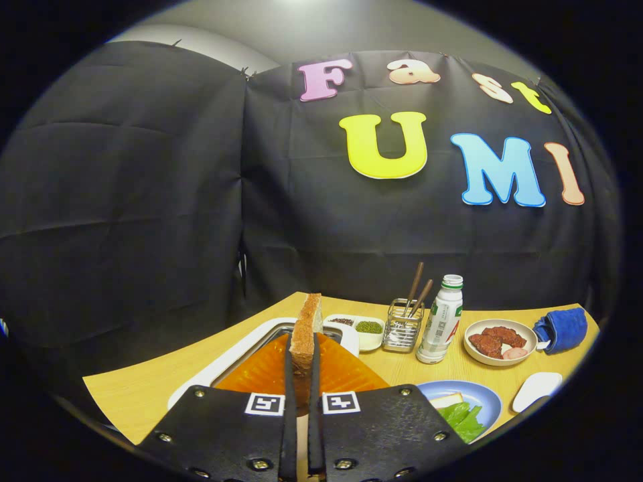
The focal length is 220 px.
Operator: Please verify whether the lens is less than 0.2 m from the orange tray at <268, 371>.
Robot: yep
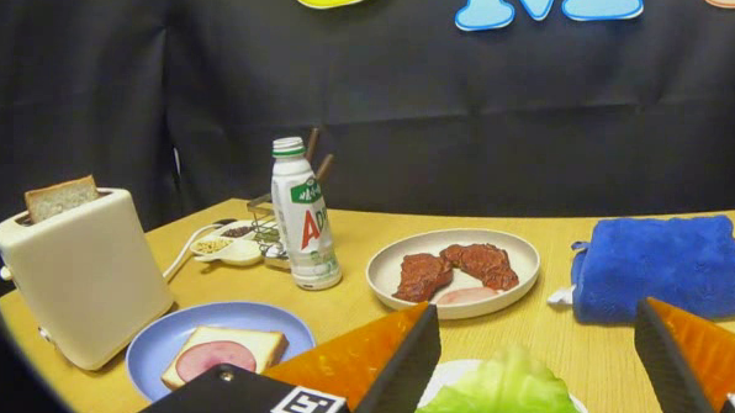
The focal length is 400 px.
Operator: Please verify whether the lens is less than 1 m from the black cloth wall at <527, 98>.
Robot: yep
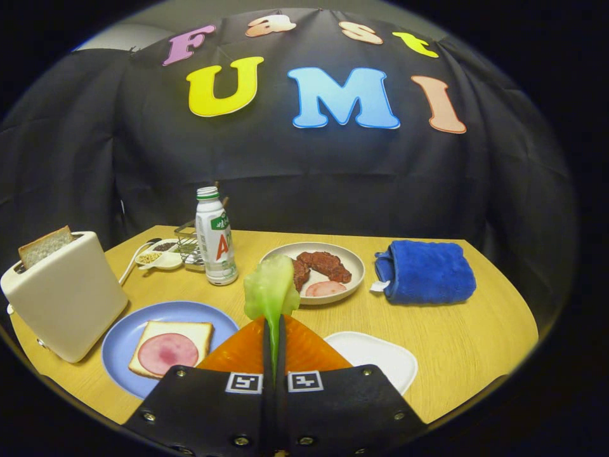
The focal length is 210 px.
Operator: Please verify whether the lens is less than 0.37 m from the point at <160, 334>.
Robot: yep
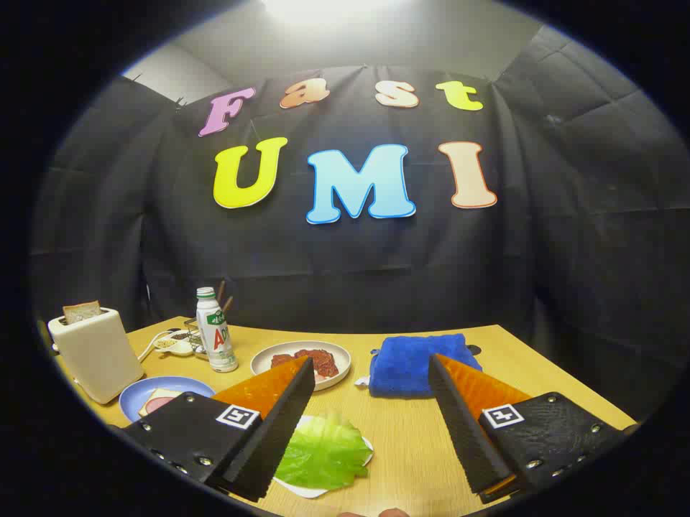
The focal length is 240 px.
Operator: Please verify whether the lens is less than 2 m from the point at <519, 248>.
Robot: yep
